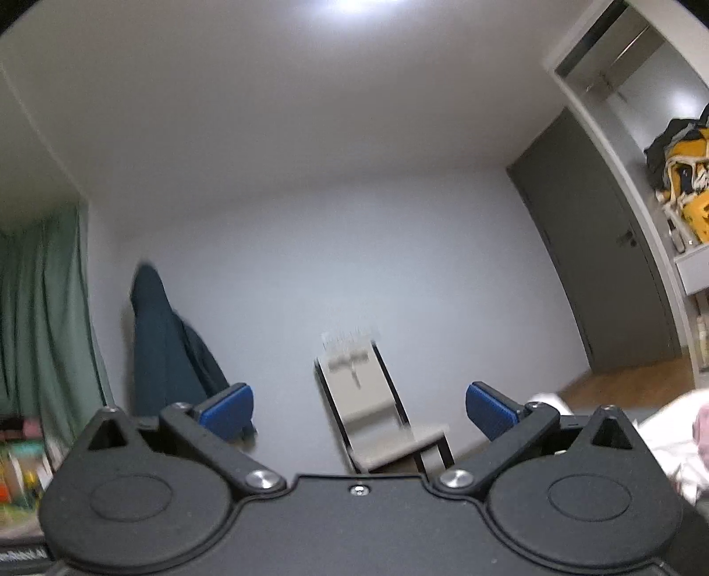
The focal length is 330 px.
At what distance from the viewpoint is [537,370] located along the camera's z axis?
6.671 ft

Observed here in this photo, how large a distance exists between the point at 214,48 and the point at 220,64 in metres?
0.097

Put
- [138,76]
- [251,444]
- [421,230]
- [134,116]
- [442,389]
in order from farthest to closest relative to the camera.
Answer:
[421,230]
[442,389]
[251,444]
[134,116]
[138,76]

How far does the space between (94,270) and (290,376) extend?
121.9 centimetres

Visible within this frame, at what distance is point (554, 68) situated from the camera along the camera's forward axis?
4.367ft

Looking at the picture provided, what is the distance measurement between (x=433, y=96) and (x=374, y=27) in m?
0.628

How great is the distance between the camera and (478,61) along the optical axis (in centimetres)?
134.3

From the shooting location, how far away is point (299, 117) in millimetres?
1496

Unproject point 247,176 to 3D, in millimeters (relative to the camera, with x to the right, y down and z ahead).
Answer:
(-675, -765, 1780)

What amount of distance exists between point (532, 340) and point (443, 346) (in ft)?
2.353

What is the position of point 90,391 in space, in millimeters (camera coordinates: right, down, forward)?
(-1161, 372, 1023)

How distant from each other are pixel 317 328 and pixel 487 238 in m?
1.373

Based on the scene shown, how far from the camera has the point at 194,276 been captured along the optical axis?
5.838 ft

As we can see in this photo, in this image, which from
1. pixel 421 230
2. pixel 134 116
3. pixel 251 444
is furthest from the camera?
pixel 421 230

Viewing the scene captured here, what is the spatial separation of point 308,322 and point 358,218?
0.766 meters

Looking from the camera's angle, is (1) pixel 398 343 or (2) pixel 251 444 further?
(1) pixel 398 343

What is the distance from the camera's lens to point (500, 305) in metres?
2.105

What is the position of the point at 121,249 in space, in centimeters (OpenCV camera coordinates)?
(-155.3, -36.0, 170.4)

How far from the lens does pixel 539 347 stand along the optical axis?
6.817ft

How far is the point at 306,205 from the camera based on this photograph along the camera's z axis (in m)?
2.049

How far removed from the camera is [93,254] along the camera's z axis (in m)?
1.263

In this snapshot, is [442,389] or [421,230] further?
[421,230]
